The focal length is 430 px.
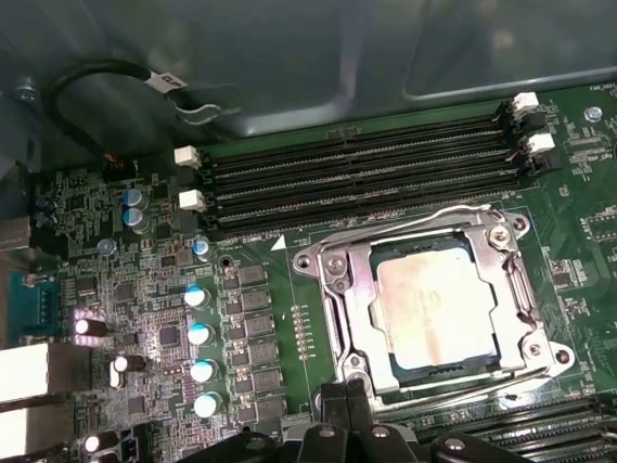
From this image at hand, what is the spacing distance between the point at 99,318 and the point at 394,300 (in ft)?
0.39

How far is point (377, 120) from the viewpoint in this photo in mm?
199

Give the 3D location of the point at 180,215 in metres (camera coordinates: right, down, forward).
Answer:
(-0.051, -0.007, 0.174)

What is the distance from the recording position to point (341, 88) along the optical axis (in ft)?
0.59

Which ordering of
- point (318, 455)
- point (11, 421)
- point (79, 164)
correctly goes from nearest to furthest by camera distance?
point (318, 455) < point (11, 421) < point (79, 164)

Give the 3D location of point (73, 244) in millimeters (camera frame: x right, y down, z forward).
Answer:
(-101, 6, 186)

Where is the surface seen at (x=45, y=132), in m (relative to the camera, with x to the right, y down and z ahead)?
(-0.100, -0.037, 0.164)

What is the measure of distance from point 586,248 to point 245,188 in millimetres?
148

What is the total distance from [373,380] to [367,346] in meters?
0.01

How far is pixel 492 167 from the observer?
0.19 metres

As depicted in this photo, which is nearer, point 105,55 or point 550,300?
point 105,55

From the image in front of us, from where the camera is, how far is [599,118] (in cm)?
19.6

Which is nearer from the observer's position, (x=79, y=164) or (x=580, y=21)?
(x=580, y=21)

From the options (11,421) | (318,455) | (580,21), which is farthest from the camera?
(580,21)

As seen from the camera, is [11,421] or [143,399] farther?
[143,399]

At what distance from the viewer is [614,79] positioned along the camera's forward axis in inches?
7.99

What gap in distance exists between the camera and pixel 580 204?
0.18 m

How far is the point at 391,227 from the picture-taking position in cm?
18.0

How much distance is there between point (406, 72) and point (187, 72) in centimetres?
8.7

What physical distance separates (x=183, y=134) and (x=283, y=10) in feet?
0.25

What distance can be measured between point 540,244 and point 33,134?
204mm

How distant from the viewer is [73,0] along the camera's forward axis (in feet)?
0.40

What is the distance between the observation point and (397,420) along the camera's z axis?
0.16 metres
